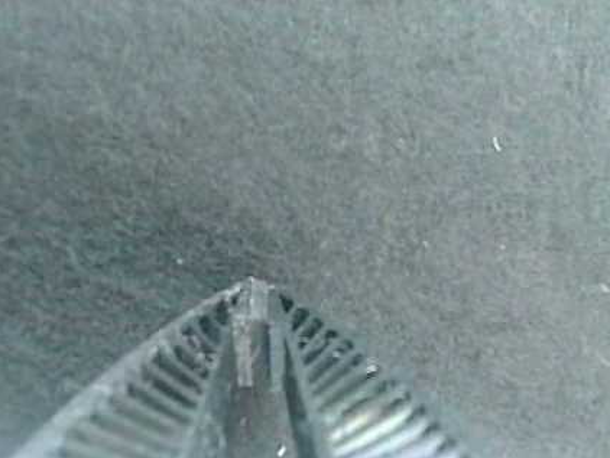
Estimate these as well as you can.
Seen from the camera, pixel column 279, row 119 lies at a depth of 124 mm.
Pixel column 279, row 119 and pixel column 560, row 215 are 59 mm apart.
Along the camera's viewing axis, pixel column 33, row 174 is 117 mm out.
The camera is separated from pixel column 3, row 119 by 116 mm.
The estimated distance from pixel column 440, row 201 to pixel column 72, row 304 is 72 mm.
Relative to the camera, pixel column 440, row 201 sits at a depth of 129 mm.
